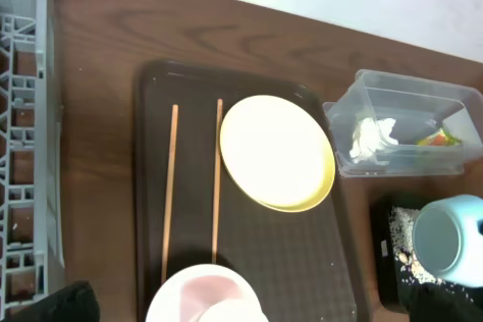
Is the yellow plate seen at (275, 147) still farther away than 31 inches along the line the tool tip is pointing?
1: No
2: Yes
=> 1
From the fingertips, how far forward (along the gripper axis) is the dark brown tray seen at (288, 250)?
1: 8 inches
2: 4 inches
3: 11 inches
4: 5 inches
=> 3
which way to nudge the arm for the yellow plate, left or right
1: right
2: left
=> 1
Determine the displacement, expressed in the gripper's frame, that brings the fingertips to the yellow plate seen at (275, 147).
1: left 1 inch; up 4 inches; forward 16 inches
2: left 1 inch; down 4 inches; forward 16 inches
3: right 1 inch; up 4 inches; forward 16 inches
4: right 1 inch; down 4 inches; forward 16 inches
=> 4
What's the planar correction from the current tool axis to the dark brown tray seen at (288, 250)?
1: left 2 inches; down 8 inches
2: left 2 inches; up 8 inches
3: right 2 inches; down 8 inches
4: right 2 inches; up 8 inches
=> 3
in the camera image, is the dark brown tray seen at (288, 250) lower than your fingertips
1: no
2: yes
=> 1
